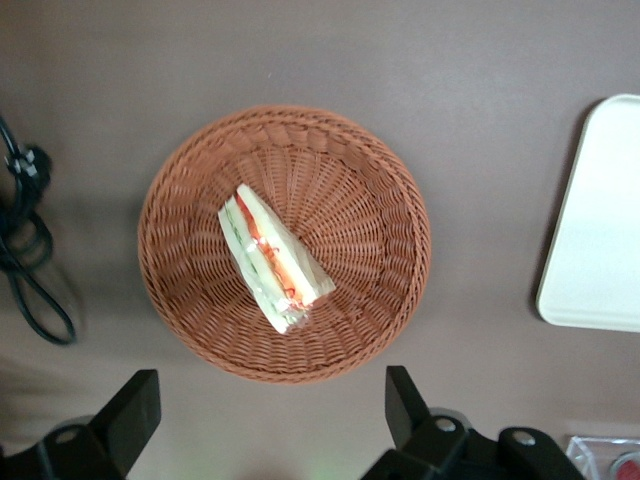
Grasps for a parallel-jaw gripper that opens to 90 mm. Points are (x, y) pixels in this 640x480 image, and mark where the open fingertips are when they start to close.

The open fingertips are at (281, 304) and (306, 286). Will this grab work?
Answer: No

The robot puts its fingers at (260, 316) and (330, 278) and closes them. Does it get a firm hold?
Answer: Yes

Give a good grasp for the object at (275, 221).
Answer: [[251, 310], [324, 268]]

